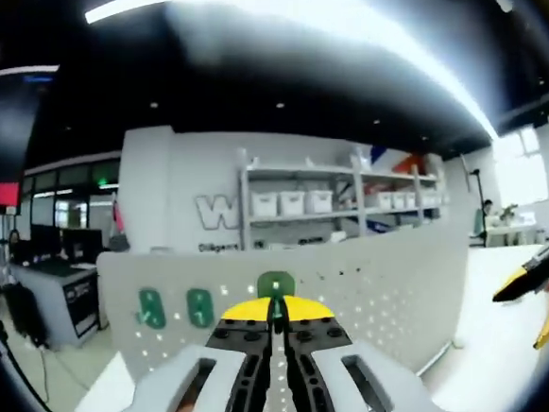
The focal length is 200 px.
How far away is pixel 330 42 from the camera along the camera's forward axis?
4.417 ft

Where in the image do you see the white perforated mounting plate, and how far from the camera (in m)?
(393, 289), 0.235 m

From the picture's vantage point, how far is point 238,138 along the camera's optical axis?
110.80 inches

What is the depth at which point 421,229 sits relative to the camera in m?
0.265

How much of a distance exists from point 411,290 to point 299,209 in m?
2.012

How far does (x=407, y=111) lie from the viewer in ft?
7.655

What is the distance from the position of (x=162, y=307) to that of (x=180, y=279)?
3.9 centimetres

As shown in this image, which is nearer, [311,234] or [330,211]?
[330,211]

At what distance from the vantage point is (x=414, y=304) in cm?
24.7

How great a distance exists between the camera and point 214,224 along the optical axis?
2.597 meters

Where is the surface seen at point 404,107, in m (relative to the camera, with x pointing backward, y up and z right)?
(-2.228, 1.441, 1.922)

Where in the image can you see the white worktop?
(511, 351)

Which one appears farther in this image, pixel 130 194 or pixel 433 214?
pixel 433 214

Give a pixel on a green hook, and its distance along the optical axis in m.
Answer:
[275,286], 0.121 m

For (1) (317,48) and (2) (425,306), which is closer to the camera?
(2) (425,306)

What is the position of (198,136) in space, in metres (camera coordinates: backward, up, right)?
(-2.671, 1.015, -1.107)

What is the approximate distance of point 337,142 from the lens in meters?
3.233

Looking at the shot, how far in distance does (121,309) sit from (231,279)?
129 millimetres

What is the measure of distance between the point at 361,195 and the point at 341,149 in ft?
3.794

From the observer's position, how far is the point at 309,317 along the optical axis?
0.259 feet
